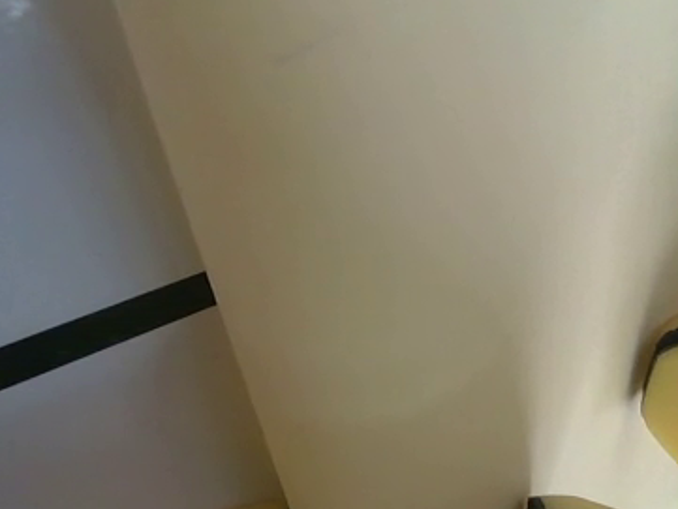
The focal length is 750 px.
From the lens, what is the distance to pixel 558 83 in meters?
0.089

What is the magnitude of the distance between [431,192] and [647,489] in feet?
0.312

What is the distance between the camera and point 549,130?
9.1 cm

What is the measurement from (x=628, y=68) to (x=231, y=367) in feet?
0.213

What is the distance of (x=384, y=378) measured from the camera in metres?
0.085

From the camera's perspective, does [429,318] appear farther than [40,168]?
Yes

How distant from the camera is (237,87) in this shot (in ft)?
0.217

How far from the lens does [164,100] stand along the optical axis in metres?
0.065

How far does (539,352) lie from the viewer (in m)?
0.102

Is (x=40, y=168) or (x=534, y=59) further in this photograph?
(x=534, y=59)

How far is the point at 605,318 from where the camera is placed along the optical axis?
113 millimetres

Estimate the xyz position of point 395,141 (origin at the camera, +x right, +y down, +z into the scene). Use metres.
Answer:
(0.006, -0.012, 0.076)

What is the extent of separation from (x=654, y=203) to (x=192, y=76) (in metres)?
0.078

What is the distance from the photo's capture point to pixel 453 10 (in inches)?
3.00

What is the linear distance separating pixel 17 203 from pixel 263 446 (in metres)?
0.039

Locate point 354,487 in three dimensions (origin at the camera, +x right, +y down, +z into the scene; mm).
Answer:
(2, 27, 88)

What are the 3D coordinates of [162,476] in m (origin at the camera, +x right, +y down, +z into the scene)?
(-0.018, 0.023, 0.080)

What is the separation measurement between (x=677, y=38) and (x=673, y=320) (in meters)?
0.050

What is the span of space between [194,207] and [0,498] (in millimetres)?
32

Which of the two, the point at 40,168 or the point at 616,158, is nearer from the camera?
the point at 40,168

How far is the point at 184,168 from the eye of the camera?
68 millimetres
